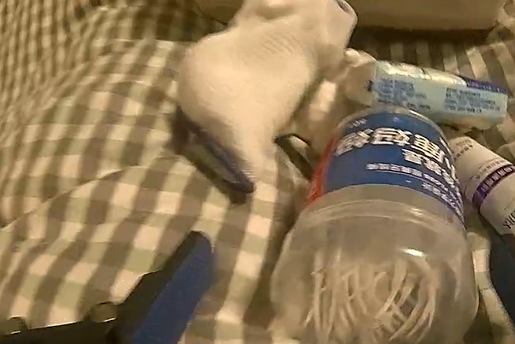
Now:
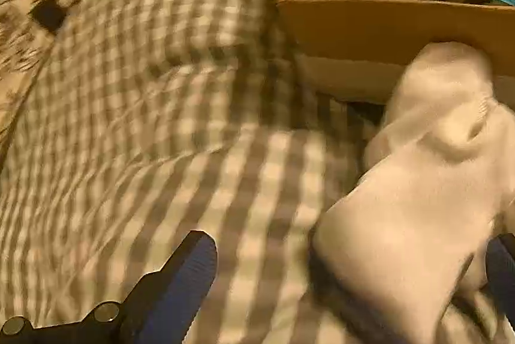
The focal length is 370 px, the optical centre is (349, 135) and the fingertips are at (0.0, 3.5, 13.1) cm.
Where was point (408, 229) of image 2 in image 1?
[236, 68]
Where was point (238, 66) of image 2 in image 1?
[145, 2]
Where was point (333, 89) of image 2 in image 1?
[212, 9]
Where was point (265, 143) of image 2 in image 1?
[156, 46]
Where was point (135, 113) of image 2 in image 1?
[61, 46]
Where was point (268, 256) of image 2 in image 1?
[144, 115]
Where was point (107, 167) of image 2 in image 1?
[35, 92]
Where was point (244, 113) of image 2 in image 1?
[144, 31]
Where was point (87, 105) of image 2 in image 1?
[23, 48]
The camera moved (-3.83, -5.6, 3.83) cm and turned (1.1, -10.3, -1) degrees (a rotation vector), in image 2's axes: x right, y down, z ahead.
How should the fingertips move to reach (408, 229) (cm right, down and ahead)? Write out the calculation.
Match in image 1: (236, 68)
Lens distortion: small
Corrected for the turn = (236, 68) rotated by (-1.1, 10.3, 1) degrees = (307, 76)
Shift in y = 76 - 229 = -153 px
Pixels from centre = 76 - 135 = -59 px
Depth = (focal length * move down - pixels from centre * move ahead) / shift = (370 * (-5.6) - (-59) * 3.83) / (-153) = (-2072 - (-225.97)) / (-153) = -1846.03 / (-153) = 12.1 cm
Right of the camera = (x - centre x) * depth / focal length = (408 - 349) * 12.1 / 370 = 1.9 cm
Down from the camera = (y - centre y) * depth / focal length = (229 - 135) * 12.1 / 370 = 3.1 cm
Offset = (right, down, depth) - fingertips = (1.9, 3.1, 12.1) - (0.0, 3.5, 13.1) = (1.9, -0.4, -1.0) cm
Between the fingers? yes
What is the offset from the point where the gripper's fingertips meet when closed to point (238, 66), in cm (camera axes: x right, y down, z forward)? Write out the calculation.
Match in image 1: (145, 2)
Lens distortion: too large to triangulate
Depth ~ 22.6 cm
Right of the camera ~ -7.1 cm
Down from the camera ~ -4.4 cm
Offset = (right, down, depth) - fingertips = (-7.1, -4.4, 22.6) - (0.0, 3.5, 13.1) = (-7.1, -7.9, 9.5) cm
Between the fingers? no
